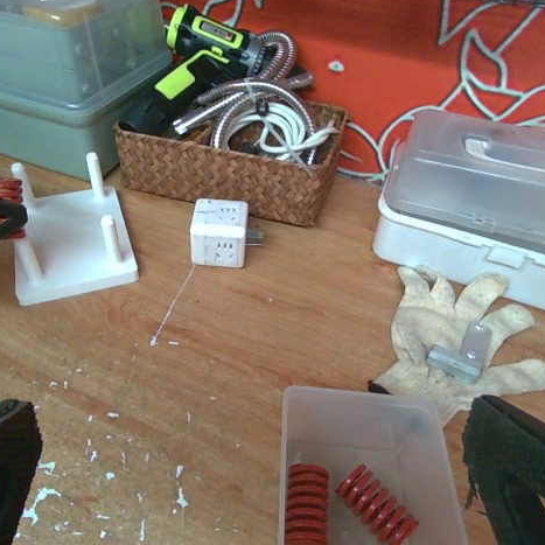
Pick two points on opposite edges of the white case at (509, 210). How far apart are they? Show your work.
True size ≈ 16.3 cm
Edge pixels: (497, 272), (527, 128)
Apparent size = √((527 - 497)² + (272 - 128)²) = 147 px
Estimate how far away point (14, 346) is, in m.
0.416
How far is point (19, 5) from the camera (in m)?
0.484
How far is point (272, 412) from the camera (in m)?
0.384
